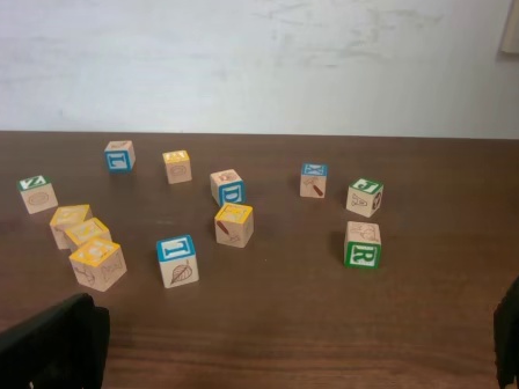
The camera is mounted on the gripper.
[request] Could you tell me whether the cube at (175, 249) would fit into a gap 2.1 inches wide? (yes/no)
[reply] Yes
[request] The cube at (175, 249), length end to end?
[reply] That's around 1.6 inches.
